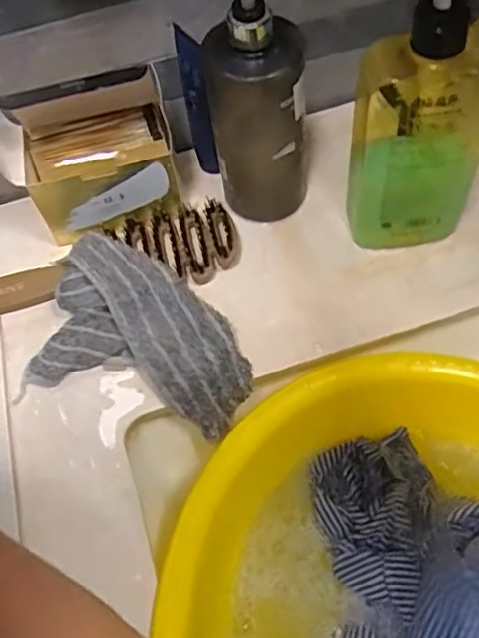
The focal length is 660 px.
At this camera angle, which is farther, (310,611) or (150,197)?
(150,197)

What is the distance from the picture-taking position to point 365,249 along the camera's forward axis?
504mm

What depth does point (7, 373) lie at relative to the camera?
0.476 meters

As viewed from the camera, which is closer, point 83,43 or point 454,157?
point 454,157

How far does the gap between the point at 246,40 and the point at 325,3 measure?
160 mm

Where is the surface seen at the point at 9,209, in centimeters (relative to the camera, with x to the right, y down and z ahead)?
(-19.9, -9.6, 56.7)

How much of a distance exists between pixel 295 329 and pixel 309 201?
0.115 m

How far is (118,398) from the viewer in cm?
47.1

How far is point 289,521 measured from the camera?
480 millimetres

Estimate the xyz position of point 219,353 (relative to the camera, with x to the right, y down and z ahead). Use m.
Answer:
(-0.013, 0.022, 0.450)

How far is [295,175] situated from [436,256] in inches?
4.91

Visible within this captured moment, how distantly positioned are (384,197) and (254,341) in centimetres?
13.8

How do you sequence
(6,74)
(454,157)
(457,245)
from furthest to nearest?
(457,245)
(6,74)
(454,157)

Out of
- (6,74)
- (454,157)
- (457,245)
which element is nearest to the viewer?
(454,157)

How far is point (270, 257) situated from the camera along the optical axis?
517 mm

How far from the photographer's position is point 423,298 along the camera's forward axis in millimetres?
480

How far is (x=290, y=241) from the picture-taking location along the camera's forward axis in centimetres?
51.9

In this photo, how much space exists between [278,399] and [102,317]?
13.7cm

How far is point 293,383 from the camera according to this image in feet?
1.554

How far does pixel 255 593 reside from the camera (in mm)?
468

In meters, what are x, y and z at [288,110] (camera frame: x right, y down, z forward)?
(0.033, -0.140, 0.429)

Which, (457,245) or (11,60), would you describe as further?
(457,245)

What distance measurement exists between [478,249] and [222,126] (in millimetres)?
217
